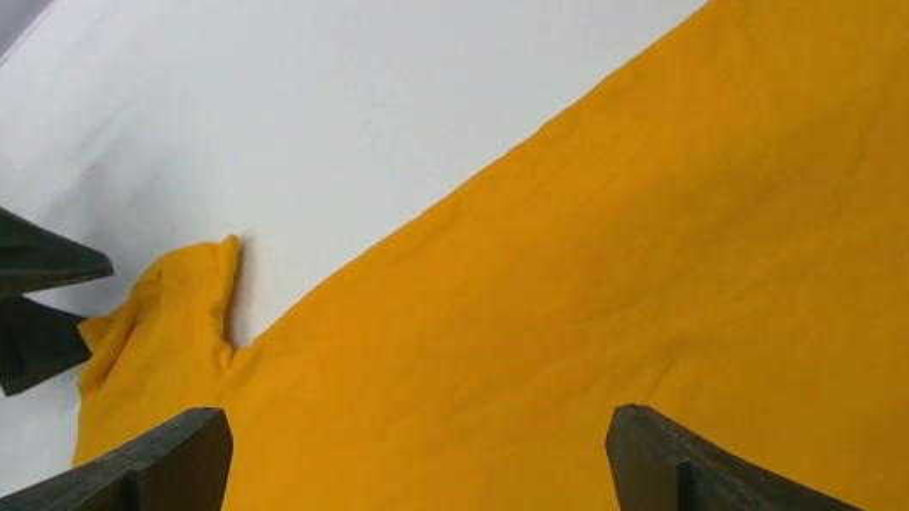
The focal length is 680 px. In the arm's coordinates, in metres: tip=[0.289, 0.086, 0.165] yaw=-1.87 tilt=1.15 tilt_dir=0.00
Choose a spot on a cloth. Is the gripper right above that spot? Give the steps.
Cloth: at (742, 244)
Going straight down, the gripper lands at: (630, 440)
Offset right in the picture ≈ 0.049 m
Offset up in the picture ≈ 0.073 m
Picture right, in the arm's axes = (cos(yaw), sin(yaw)) = (cos(-1.87), sin(-1.87)) = (-0.295, -0.956)
Picture up, in the arm's axes = (-sin(yaw), cos(yaw)) = (0.956, -0.295)
Move = offset right · picture right + offset up · picture up = 0.049 · (-0.295, -0.956) + 0.073 · (0.956, -0.295) = (0.055, -0.068) m
Target = tip + move = (0.289, 0.086) + (0.055, -0.068) = (0.344, 0.018) m
Length of the move = √(0.055² + (-0.068)²) = 0.087 m
Lined up (within 0.02 m)? 0.087 ≥ 0.02, so no
